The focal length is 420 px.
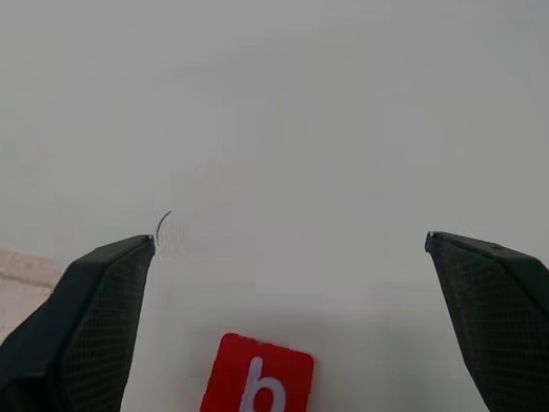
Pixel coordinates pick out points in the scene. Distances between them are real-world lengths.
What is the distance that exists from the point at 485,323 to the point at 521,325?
0.44 inches

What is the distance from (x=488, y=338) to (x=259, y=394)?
0.072 metres

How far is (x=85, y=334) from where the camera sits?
6.2cm

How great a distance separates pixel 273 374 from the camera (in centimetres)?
13.0

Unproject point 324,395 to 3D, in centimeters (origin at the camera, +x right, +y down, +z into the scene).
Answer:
(1.6, 6.2, 13.5)

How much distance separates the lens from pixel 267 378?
12.9 cm

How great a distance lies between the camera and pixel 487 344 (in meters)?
0.081

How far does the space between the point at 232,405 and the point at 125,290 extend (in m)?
0.064

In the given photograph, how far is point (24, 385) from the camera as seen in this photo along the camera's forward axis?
2.13 inches

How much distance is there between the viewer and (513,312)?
0.239 feet

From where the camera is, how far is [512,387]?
0.242ft

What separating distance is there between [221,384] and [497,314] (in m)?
0.084

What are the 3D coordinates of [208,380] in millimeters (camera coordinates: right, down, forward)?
(-21, 57, 133)

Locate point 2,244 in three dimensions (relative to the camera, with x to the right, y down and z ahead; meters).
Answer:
(-0.112, 0.016, 0.163)

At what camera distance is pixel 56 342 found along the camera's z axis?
5.8 cm

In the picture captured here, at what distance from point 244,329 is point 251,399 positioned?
2.5 cm

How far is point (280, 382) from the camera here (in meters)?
0.129
